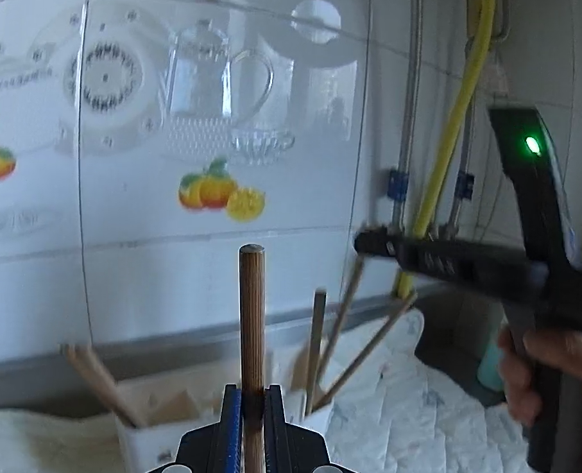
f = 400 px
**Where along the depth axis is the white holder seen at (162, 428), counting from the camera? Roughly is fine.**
24 cm

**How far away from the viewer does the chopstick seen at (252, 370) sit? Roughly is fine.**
12 cm

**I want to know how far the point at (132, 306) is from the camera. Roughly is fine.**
39 cm

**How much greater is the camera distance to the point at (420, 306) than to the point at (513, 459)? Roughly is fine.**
24 cm

